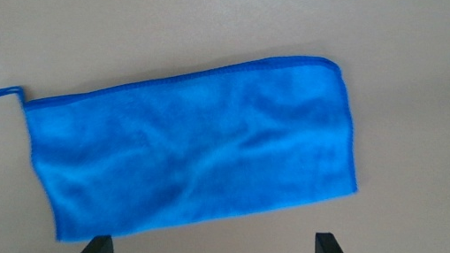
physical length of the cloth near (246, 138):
30.2cm
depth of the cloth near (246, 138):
32.2cm
